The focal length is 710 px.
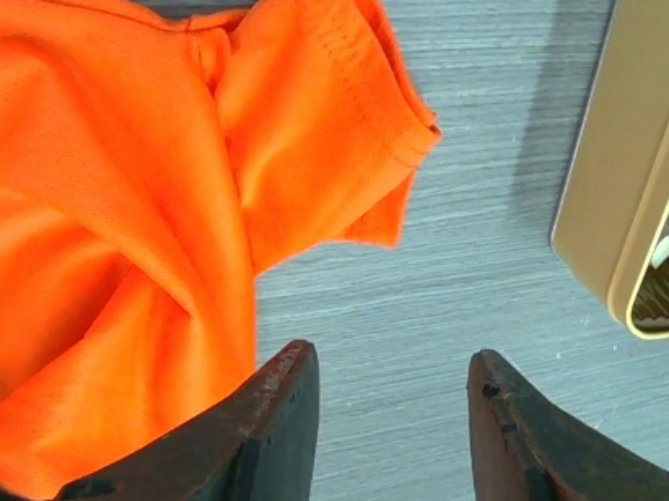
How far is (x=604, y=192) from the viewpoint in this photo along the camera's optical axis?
10.26 inches

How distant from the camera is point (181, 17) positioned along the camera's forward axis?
0.21 meters

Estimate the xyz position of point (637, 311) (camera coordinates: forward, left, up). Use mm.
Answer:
(266, -119, -24)

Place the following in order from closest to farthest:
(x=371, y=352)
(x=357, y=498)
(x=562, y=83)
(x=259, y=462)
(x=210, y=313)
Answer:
(x=259, y=462) < (x=210, y=313) < (x=562, y=83) < (x=371, y=352) < (x=357, y=498)

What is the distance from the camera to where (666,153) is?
228 millimetres

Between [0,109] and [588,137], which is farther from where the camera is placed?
[588,137]

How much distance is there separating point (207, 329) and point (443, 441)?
17.7cm

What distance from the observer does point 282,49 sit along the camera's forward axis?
0.21m

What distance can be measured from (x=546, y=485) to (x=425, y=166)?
0.20 m

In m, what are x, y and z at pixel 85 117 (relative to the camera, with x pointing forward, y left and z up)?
(0.201, 0.068, 0.036)

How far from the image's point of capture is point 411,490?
1.199 feet

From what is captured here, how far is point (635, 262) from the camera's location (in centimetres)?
24.7

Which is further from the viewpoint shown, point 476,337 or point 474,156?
point 476,337

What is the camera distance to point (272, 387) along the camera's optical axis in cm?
11.3

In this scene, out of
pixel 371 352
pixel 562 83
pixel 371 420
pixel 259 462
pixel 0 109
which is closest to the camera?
pixel 259 462

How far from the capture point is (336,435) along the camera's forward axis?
0.33m

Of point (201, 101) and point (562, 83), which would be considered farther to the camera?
point (562, 83)

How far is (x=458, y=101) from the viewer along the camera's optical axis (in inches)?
9.93

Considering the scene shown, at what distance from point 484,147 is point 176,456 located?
20.5 centimetres

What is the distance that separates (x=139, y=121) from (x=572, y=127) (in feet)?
0.53

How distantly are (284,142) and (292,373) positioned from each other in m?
0.12

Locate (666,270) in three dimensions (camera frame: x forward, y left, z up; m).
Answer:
(0.284, -0.140, -0.009)

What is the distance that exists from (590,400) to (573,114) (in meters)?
0.17
